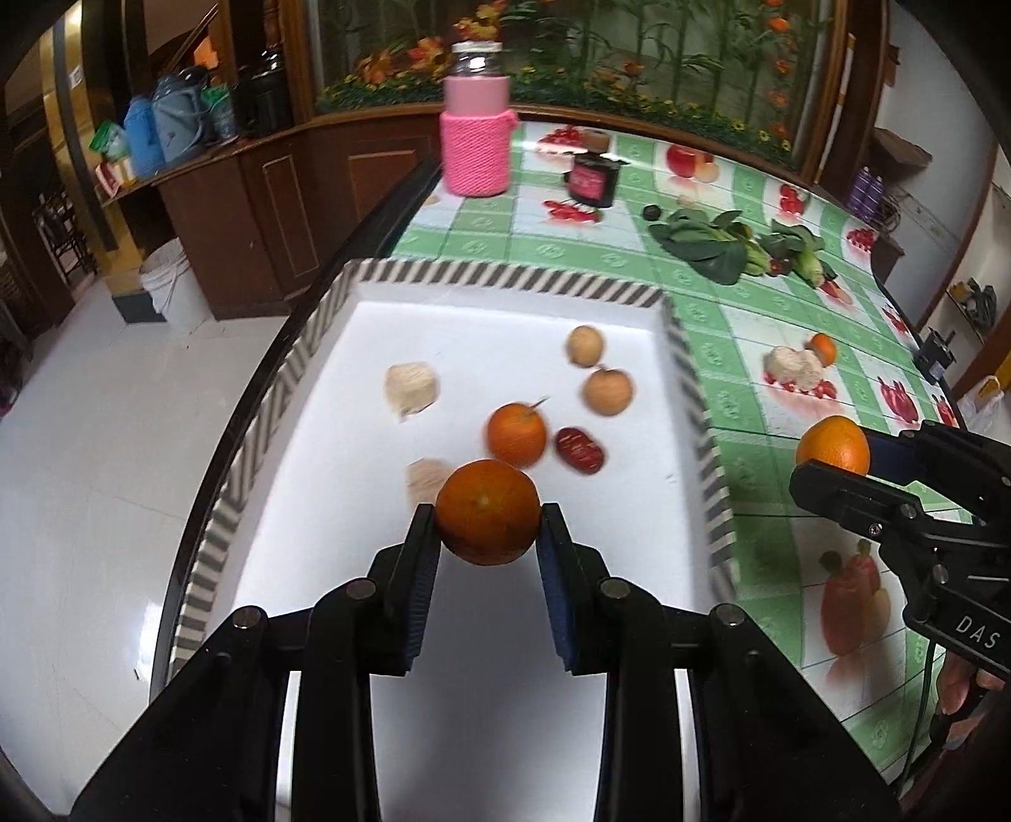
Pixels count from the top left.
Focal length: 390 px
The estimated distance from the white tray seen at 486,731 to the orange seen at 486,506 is 4.2 in.
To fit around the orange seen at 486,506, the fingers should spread 1.2 in.
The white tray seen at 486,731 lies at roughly 4.8 in from the camera.
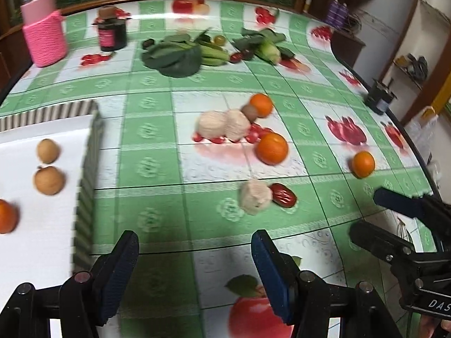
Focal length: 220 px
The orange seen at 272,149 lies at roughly 7.7 in from the camera.
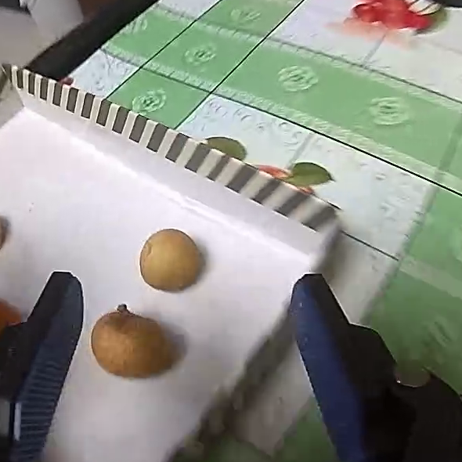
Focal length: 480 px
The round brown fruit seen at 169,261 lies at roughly 7.2 in from the camera.
